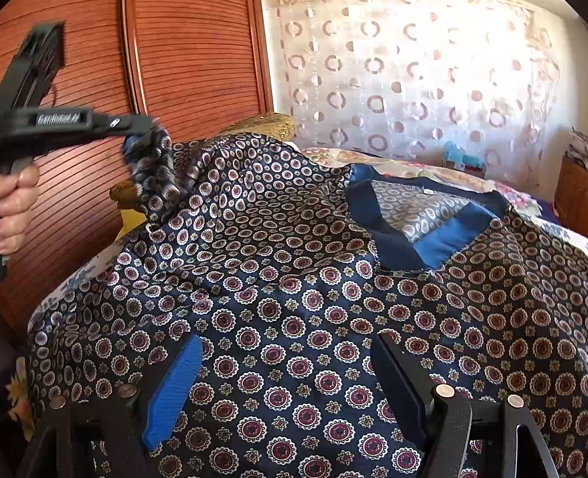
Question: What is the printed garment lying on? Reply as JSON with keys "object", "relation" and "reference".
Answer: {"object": "printed garment", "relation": "on", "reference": "floral sheet"}

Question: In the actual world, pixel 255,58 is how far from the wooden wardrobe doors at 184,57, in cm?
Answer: 45.3 cm

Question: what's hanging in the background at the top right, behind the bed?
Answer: A pale curtain with ring patterns

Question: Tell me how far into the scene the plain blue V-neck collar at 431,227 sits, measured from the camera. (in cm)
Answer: 26.4 cm

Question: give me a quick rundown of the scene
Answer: A dark garment with a round medallion print is spread out in a bedroom-like space, with black gripper jaws at the bottom edge. A hand holding another black gripper device comes in from the left and is lifting part of the fabric. Reddish-brown slatted wood and a light curtain are in the background.

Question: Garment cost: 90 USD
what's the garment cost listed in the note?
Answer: The garment cost is listed as 90 USD.

